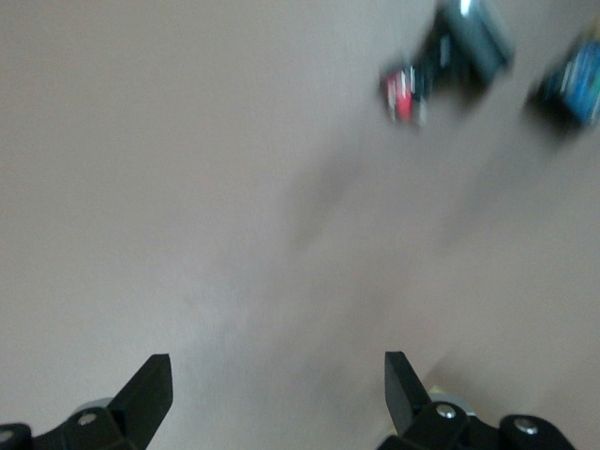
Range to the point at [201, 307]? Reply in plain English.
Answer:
The depth of the point at [201, 307] is 10.0 inches.
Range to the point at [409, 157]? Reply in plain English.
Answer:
The depth of the point at [409, 157] is 8.8 inches.
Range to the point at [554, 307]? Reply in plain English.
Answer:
The depth of the point at [554, 307] is 9.0 inches.
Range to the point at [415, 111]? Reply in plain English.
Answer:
The depth of the point at [415, 111] is 8.1 inches.
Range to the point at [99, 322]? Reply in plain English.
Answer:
The depth of the point at [99, 322] is 10.4 inches.
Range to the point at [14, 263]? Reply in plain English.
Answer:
The depth of the point at [14, 263] is 10.5 inches.
